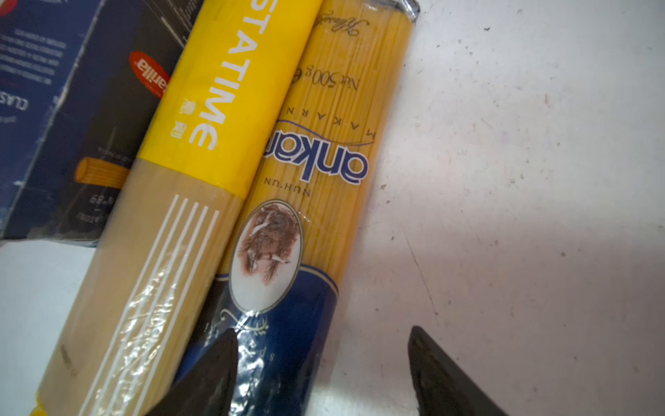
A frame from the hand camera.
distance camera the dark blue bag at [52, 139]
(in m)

0.104 m

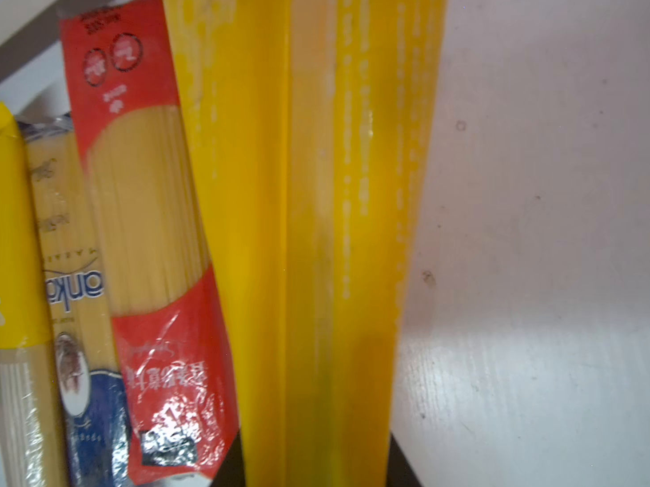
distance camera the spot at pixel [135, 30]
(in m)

0.175 m

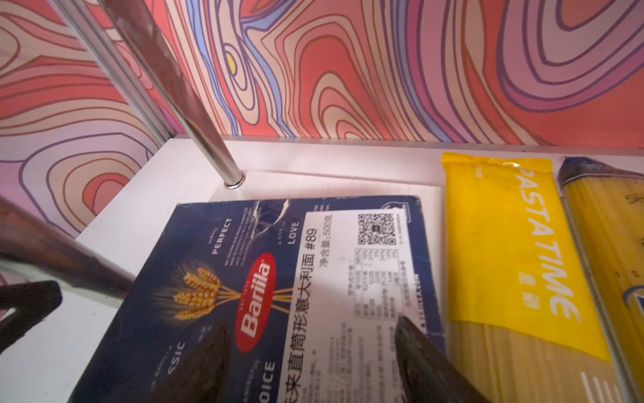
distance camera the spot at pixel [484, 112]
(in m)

0.339 m

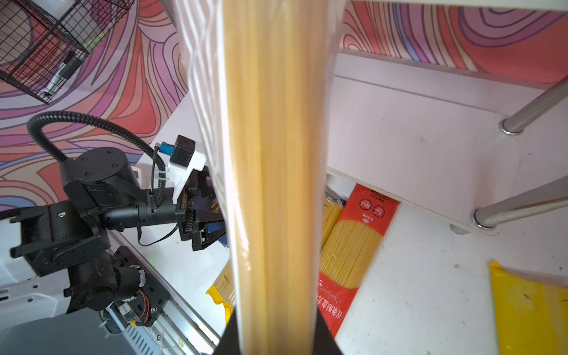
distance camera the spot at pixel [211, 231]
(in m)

0.331 m

